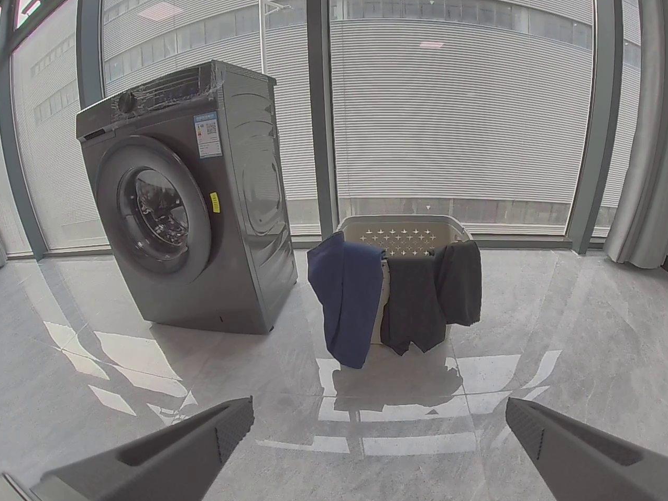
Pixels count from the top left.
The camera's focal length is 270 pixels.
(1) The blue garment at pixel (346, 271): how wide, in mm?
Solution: About 157 millimeters across.
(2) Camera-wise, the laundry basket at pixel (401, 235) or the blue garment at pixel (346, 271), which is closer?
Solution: Looks like the blue garment.
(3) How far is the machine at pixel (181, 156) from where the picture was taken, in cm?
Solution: Roughly 59.4 centimeters.
